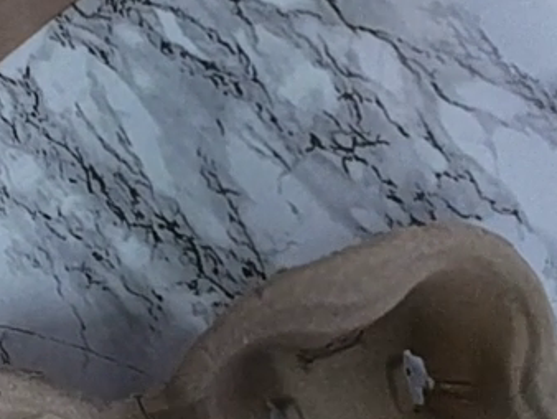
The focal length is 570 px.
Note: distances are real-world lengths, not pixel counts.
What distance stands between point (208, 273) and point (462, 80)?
0.11 metres

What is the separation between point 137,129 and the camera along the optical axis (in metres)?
0.17

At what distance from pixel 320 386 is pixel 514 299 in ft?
0.21

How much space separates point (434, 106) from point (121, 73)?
10.2cm

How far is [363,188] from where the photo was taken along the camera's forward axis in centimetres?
17.7

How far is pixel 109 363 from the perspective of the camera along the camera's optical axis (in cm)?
16.0

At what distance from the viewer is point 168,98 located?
6.59 inches

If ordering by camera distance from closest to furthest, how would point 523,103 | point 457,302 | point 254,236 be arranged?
point 457,302 < point 254,236 < point 523,103

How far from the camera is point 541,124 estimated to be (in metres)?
0.19

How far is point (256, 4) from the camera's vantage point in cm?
17.4

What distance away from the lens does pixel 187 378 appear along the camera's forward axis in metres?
0.12

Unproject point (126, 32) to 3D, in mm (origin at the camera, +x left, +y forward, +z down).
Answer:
(47, 166, -55)

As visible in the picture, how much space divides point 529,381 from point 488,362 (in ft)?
0.04

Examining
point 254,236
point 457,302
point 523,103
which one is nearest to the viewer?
point 457,302

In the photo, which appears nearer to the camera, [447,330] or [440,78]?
[447,330]

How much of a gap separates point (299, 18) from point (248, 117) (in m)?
0.04

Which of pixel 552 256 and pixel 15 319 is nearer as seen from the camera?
pixel 15 319

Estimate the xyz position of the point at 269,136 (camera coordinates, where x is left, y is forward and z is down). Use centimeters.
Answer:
(0.3, 17.3, -2.2)

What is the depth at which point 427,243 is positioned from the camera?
0.435 feet

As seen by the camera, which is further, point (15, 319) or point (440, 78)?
point (440, 78)

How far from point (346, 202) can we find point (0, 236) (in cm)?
10.6

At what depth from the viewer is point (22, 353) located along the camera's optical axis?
0.15 m

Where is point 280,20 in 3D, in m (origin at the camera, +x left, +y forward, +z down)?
(-0.002, 0.175, -0.060)
